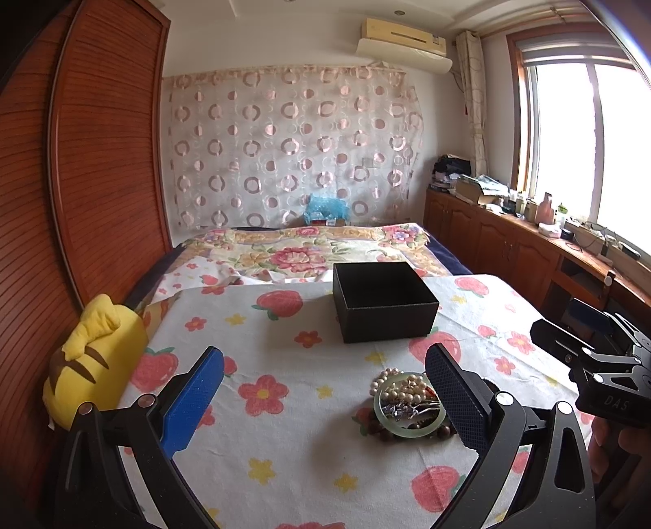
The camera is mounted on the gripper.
The depth of point column 446, row 192 is one hundred ninety-six centimetres.
Point column 281, row 480 has a depth from the camera of sixteen centimetres.
The z-distance from the camera to point column 477, row 222 is one hundred fifty-six centimetres.
Compared with point column 264, row 410, point column 271, row 106 is farther from the lens by one hundred forty-six centimetres.
Looking at point column 475, row 105 and point column 410, row 376, what sits nearer the lens is point column 410, row 376.
distance from point column 410, row 376 to point column 446, row 192 is roughly two hundred eighteen centimetres
